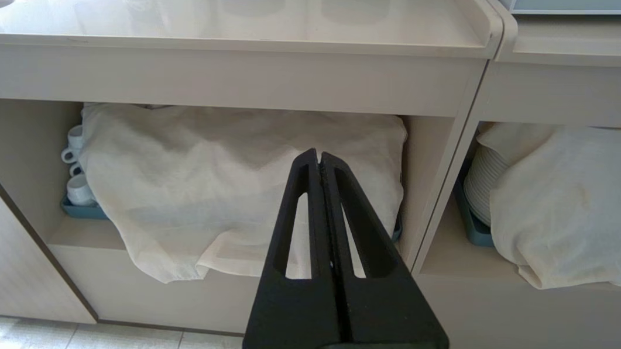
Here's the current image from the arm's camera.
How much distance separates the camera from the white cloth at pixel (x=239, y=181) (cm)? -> Approx. 77.8 cm.
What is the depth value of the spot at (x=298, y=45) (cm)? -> Approx. 48.0 cm.
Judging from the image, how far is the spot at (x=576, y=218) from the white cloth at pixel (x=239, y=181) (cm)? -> Approx. 66.9 cm.
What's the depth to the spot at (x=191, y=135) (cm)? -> Approx. 79.3 cm.
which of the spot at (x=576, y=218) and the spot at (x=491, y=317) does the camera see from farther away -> The spot at (x=491, y=317).
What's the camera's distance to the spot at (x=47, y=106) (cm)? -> Approx. 81.0 cm.
